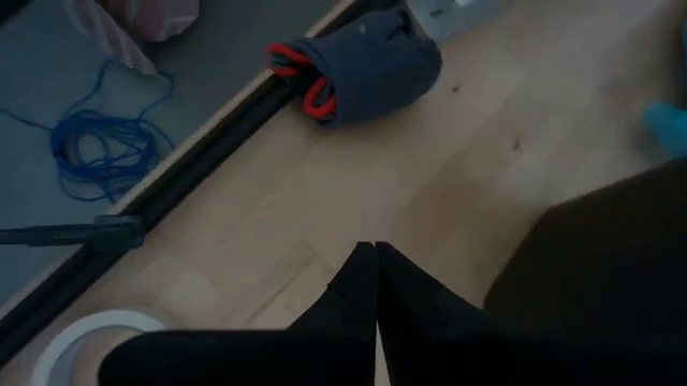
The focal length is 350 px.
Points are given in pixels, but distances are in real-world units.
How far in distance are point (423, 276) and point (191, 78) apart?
1.09 metres

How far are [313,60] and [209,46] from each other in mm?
934

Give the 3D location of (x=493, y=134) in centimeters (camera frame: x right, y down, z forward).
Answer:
(12.6, -5.3, 29.5)

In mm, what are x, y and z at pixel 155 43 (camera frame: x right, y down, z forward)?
(-542, -434, 977)

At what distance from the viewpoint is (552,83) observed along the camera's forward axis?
305 millimetres

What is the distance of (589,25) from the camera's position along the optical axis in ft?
1.03

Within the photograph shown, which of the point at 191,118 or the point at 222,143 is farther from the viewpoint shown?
the point at 191,118

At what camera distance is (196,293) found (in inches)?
10.27

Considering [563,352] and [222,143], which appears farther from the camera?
[222,143]

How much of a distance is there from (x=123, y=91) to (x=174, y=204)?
93.4cm

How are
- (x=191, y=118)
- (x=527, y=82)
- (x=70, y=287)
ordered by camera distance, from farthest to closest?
(x=191, y=118), (x=527, y=82), (x=70, y=287)

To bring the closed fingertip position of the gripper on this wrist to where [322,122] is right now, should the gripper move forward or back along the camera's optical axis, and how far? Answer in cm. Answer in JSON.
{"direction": "forward", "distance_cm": 14.5}

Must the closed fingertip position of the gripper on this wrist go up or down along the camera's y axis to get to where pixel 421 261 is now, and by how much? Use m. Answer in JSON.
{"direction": "down", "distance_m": 0.033}

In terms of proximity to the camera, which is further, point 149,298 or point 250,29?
point 250,29

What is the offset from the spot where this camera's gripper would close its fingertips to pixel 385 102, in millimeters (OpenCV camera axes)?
(19, -87, 141)

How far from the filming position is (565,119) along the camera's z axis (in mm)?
302

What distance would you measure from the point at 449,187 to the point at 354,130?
0.298ft

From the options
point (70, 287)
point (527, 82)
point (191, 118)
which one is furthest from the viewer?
point (191, 118)

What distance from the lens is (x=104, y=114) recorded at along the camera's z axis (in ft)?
3.19

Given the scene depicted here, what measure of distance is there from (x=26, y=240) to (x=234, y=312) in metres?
0.14

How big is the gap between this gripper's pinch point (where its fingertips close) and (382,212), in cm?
17.2

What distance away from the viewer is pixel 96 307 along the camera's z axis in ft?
0.83

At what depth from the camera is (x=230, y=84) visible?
100.9cm

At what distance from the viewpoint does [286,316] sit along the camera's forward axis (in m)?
0.26

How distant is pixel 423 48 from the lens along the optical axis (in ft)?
0.79

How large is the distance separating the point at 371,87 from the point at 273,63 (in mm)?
75

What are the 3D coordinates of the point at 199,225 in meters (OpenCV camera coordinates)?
(-0.113, 0.023, 0.267)
